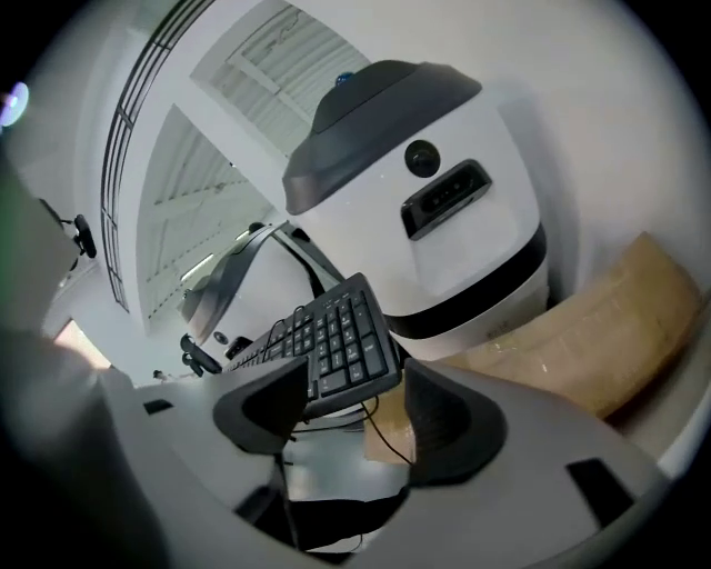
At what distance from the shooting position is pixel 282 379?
6.3 cm
